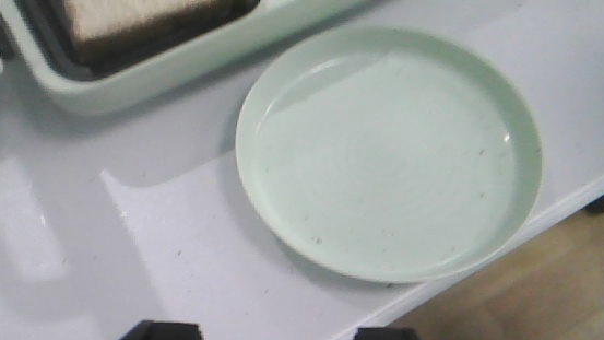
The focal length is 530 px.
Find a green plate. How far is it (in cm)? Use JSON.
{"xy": [389, 150], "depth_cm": 34.3}
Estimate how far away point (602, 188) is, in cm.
33.6
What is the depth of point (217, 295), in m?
0.316
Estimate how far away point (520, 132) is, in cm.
33.6
